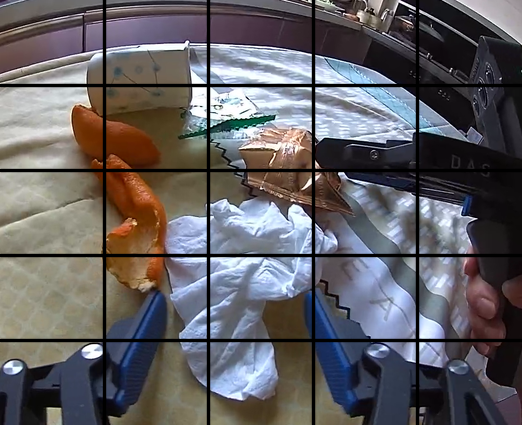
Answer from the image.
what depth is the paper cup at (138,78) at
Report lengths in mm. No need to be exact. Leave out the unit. 173
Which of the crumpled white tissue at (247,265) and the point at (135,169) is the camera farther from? point at (135,169)
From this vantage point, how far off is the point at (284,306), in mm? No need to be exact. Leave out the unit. 136
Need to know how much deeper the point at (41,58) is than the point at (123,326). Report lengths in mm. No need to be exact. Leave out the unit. 289
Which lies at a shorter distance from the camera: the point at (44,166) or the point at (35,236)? point at (35,236)
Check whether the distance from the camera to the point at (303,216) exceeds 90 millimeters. yes
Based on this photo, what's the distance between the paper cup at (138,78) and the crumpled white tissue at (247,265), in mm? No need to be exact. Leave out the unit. 148
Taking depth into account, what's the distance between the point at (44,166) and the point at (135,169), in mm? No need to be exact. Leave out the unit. 65
